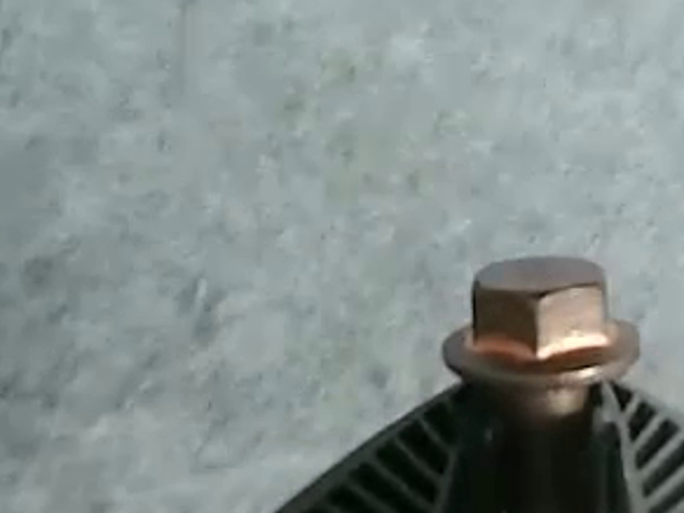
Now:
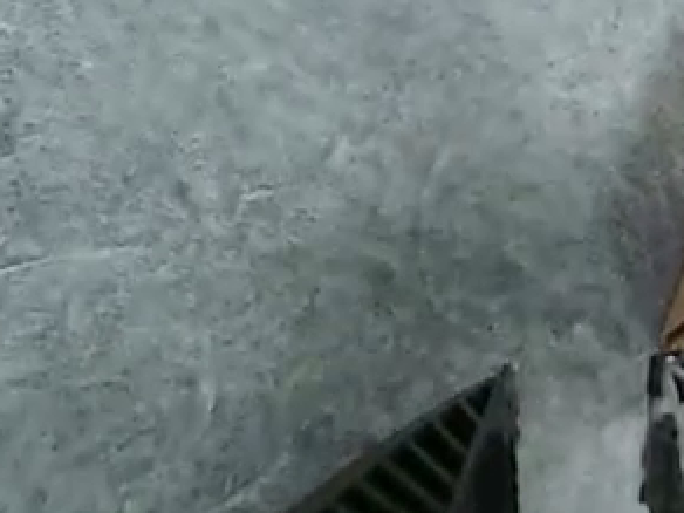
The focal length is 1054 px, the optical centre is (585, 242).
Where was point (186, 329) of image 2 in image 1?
out of view
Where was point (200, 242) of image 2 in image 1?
hidden
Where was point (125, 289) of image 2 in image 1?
hidden
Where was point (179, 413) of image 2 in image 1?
out of view
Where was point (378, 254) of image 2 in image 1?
hidden
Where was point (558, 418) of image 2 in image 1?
out of view
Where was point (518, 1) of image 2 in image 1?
out of view
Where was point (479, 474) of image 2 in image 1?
on the gripper
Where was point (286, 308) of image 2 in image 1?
hidden
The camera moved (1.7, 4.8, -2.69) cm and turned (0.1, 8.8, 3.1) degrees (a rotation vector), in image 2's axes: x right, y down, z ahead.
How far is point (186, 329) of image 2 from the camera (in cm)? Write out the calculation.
In image 1: out of view, so can't triangulate
Depth by eye: about 24.6 cm
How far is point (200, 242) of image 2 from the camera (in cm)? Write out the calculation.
In image 1: hidden, so can't triangulate
Depth by eye: about 25.8 cm
